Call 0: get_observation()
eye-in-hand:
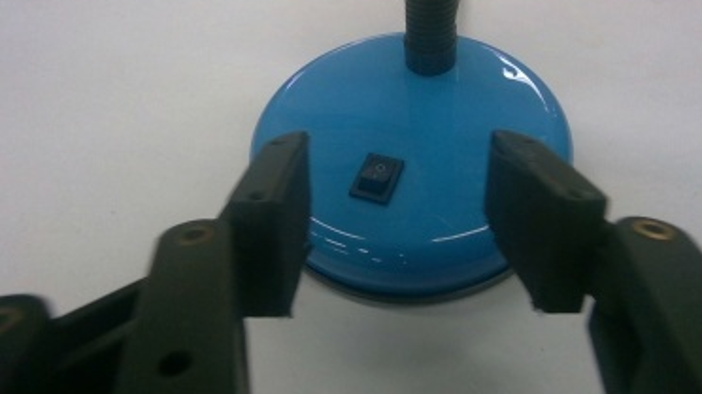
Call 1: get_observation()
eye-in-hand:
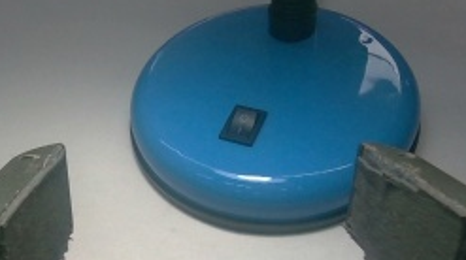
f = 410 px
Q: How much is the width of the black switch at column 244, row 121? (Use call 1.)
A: Around 0.6 inches
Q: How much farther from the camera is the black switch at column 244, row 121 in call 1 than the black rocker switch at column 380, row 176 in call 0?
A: 1.0 inches
